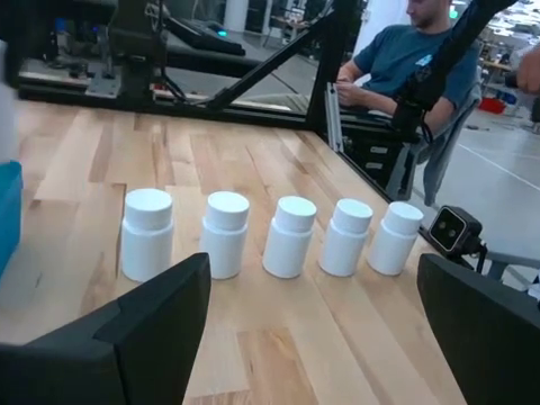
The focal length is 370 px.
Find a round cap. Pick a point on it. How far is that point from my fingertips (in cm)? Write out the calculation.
Where the fingertips would meet: at (317, 269), depth ≈ 11.0 cm
Round cap: at (149, 201), depth ≈ 28.2 cm
Ahead = object depth − fingertip depth = 28.2 − 11.0 = 17.2 cm
Right of the fingertips ≈ -11.4 cm
Down from the fingertips ≈ -2.2 cm
Straight-line distance = √(ahead² + right² + down²) = √(17.2² + (-11.4)² + (-2.2)²) = 20.8 cm
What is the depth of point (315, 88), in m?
0.793
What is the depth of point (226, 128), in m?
0.690
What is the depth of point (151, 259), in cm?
29.5
